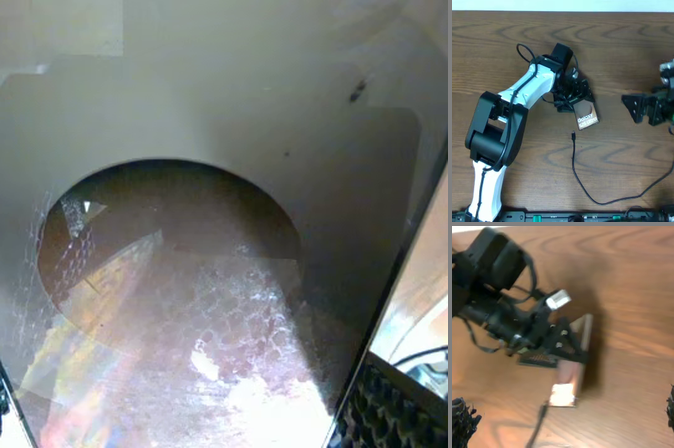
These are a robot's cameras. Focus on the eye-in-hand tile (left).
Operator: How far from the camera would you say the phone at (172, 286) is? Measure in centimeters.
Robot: 8.2 centimeters
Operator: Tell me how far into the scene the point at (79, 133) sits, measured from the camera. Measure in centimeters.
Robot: 6.7 centimeters
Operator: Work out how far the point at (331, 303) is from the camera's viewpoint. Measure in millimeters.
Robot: 84 millimeters
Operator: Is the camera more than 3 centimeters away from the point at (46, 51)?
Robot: Yes
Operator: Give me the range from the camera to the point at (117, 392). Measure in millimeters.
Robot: 91 millimeters
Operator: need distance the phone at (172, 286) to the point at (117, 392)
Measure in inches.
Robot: 1.2 inches
